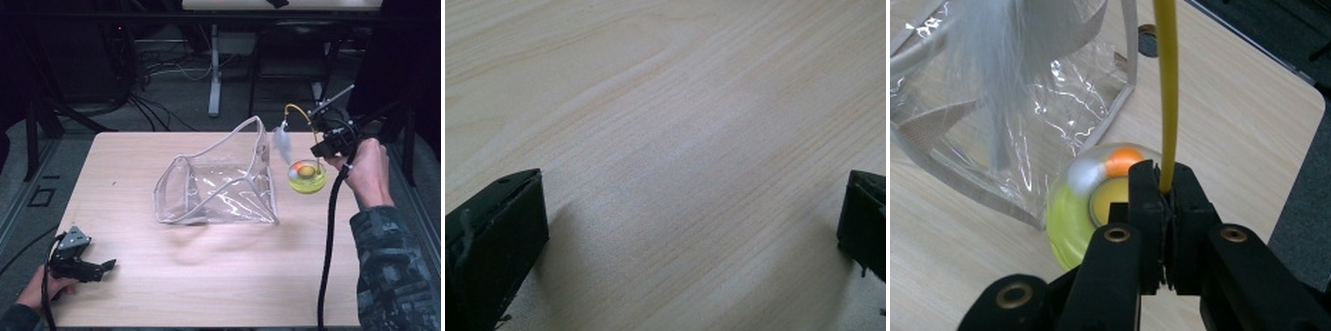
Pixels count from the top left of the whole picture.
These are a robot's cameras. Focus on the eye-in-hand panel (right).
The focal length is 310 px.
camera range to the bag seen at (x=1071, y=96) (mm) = 364
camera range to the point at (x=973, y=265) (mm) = 313
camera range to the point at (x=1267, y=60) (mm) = 412
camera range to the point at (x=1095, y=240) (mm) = 72
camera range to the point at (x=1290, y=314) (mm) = 47
